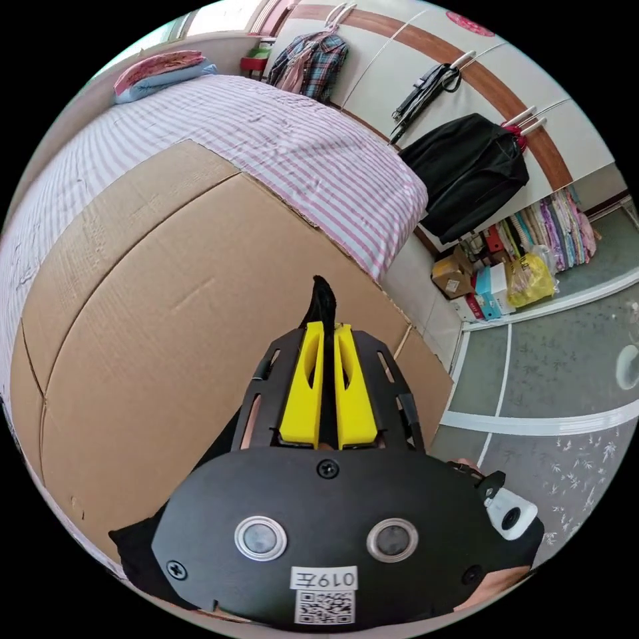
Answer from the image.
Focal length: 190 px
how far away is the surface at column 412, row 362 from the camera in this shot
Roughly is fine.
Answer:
about 49 cm
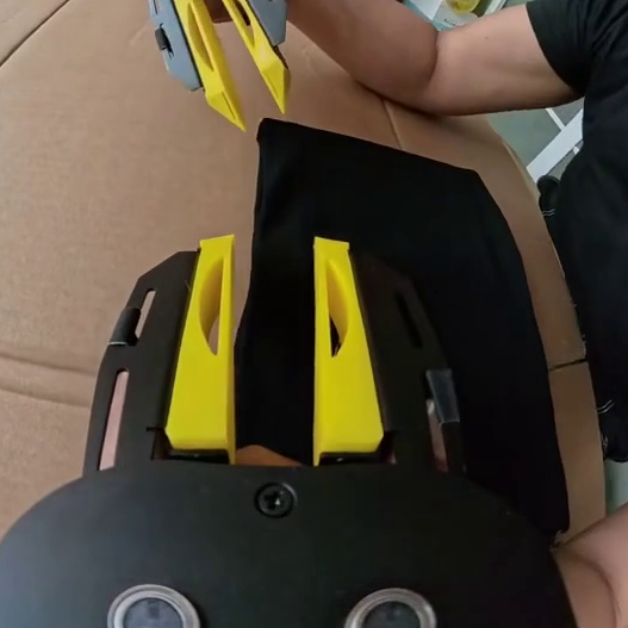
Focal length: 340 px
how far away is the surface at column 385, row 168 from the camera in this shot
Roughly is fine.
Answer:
about 45 cm
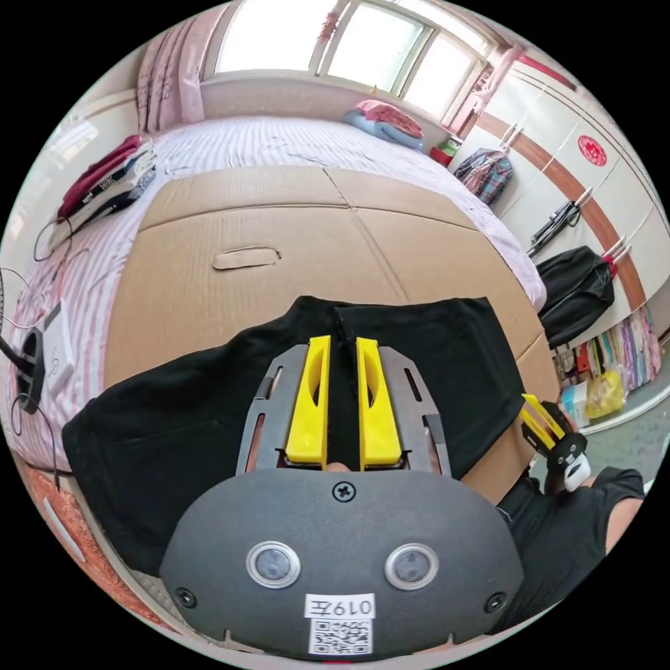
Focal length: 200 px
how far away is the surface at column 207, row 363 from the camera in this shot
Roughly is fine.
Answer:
about 27 cm
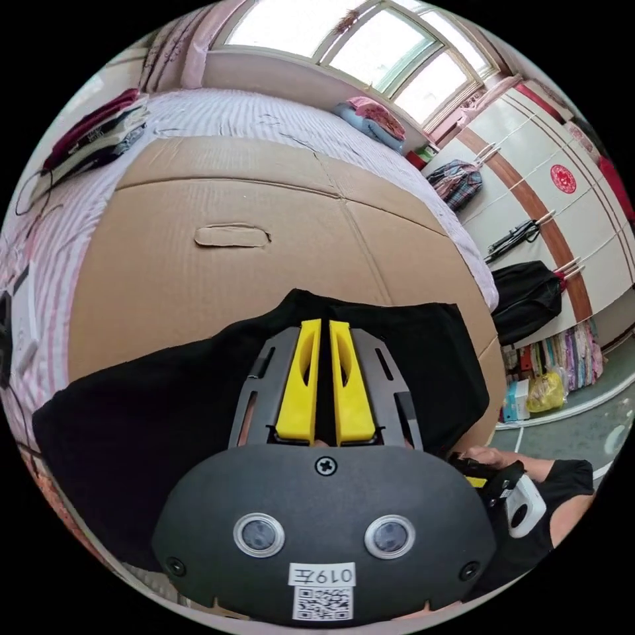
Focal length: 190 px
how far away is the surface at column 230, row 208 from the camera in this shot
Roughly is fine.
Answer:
about 32 cm
